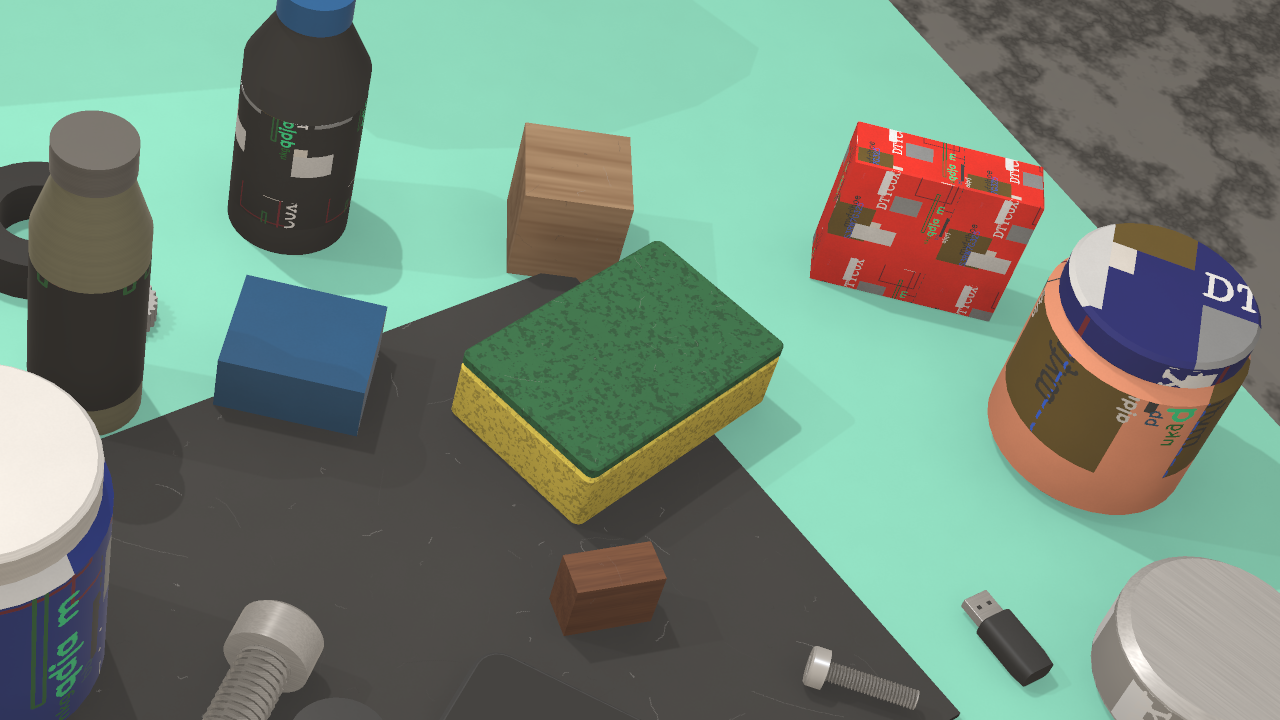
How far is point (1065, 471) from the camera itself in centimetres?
86.3

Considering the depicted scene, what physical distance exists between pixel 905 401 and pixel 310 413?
0.26m

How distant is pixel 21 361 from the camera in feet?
2.66

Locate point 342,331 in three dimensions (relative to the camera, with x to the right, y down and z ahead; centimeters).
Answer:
(-11.6, -1.1, 82.0)

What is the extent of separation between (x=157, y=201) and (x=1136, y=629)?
436 mm

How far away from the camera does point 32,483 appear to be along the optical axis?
0.64 meters

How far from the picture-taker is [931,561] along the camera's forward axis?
0.84m

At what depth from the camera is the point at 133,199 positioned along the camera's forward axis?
0.73m

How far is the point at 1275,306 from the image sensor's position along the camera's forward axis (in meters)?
2.36

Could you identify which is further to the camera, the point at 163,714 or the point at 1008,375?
the point at 1008,375

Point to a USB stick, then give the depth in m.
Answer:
[1007, 639], 0.812 m

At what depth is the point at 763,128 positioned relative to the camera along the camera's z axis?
1007 mm

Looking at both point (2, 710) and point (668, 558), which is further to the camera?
point (668, 558)

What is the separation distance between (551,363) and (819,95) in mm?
279

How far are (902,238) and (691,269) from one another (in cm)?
10.5

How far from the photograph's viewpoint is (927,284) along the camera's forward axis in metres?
0.94

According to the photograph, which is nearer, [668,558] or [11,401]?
[11,401]

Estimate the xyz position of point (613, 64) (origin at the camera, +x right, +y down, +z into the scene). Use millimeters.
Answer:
(-13, -143, 1014)
